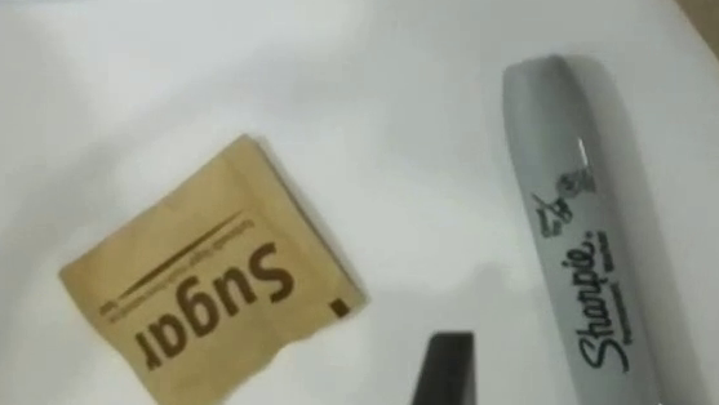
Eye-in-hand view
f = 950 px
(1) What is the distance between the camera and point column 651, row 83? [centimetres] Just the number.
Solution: 20.2
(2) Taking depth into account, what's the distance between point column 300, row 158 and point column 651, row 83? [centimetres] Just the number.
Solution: 8.3
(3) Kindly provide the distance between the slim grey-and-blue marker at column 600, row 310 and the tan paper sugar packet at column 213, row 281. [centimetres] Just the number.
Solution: 9.2
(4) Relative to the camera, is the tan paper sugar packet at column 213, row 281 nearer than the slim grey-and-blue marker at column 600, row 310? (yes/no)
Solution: No
